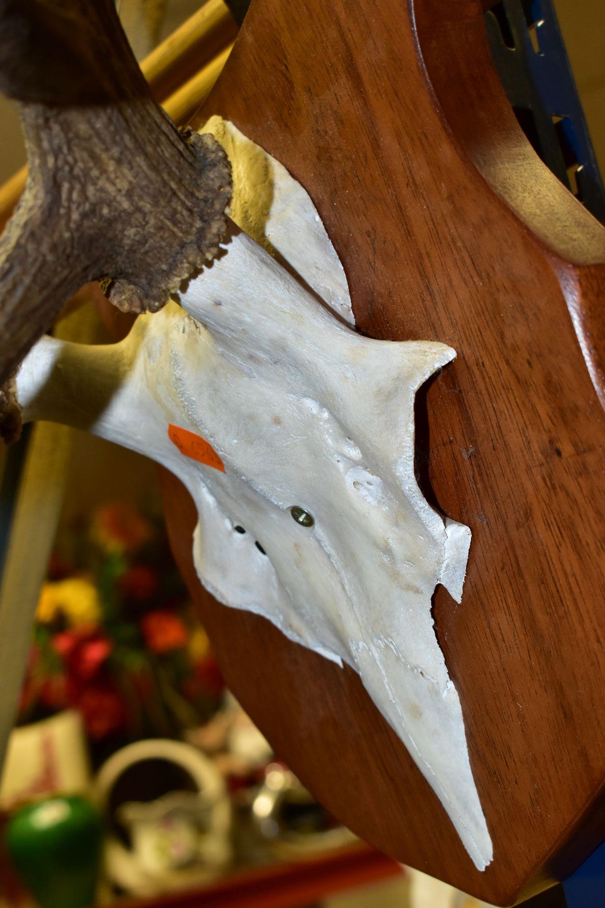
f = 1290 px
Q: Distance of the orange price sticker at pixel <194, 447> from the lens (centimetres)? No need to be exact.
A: 45 cm
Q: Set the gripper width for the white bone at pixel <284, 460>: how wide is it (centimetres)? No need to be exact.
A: 10 cm
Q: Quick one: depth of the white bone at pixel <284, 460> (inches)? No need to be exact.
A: 17 in
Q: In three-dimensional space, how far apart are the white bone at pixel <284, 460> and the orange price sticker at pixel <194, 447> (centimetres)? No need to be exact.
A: 4 cm
